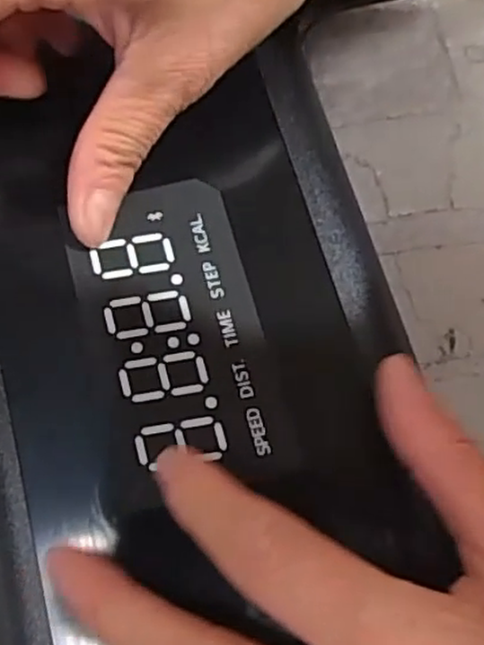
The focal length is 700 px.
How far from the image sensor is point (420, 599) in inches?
5.38

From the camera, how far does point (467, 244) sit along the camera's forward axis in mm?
265

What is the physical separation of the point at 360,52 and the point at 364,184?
2.52 inches

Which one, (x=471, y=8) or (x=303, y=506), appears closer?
(x=303, y=506)

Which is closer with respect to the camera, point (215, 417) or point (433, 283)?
point (215, 417)

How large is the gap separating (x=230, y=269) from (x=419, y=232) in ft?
0.296

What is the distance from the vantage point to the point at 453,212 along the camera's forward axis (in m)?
0.268

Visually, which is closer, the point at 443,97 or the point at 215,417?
the point at 215,417

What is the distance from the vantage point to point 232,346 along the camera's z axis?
199 mm

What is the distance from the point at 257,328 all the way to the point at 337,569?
0.080 m

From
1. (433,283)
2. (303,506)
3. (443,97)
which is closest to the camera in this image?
(303,506)

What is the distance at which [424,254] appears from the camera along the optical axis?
0.860 ft

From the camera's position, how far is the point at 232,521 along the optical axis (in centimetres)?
14.8

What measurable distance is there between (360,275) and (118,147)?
80 millimetres

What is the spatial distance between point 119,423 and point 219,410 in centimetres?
2.8

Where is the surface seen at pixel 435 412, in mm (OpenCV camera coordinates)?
(48, 23, 181)

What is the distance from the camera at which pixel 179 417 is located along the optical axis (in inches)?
7.48

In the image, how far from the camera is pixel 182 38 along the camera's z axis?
183mm

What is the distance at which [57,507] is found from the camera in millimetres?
176

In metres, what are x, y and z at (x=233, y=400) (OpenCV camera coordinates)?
(-0.003, 0.022, 0.193)

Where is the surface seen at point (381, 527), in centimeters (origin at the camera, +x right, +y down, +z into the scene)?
(3.4, 5.2, 17.8)

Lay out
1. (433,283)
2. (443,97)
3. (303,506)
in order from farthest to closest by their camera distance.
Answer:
(443,97)
(433,283)
(303,506)

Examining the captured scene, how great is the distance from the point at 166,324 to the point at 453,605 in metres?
0.103
